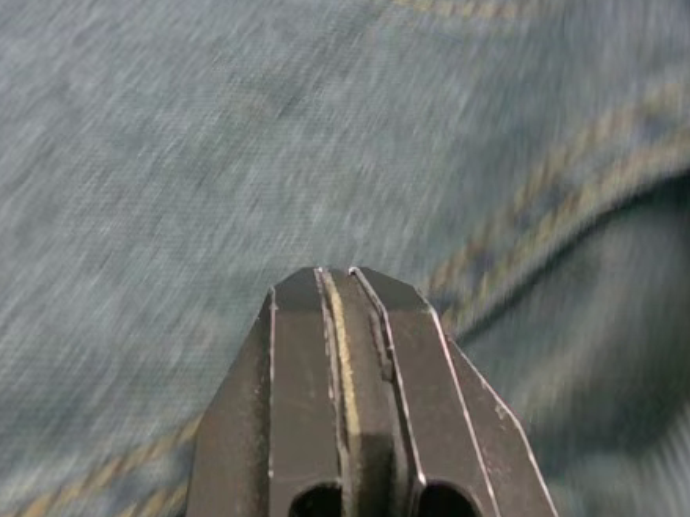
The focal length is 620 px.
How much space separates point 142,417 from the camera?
0.081 metres

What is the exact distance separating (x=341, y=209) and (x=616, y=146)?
4.6 centimetres

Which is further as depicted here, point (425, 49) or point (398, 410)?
point (425, 49)

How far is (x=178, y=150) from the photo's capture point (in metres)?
0.100

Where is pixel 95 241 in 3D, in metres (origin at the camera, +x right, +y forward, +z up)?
(-0.038, 0.092, 0.003)

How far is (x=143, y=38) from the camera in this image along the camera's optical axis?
10.5 centimetres

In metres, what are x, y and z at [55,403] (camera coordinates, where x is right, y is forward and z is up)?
(-0.038, 0.080, -0.019)

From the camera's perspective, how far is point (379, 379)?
0.066 m

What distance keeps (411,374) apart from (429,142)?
2.20 inches

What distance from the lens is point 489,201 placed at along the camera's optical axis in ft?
0.345

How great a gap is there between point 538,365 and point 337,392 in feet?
0.138

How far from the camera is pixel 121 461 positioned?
3.13 inches

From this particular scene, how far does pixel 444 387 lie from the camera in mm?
65

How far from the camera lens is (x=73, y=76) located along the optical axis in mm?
100

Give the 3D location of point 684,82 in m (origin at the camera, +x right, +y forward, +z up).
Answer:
(0.057, 0.106, 0.030)

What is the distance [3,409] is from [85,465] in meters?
0.013

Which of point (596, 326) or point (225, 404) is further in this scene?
point (596, 326)

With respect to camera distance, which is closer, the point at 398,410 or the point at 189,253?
the point at 398,410

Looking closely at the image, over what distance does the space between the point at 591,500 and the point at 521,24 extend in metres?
0.085

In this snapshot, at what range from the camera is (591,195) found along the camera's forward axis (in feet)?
0.333
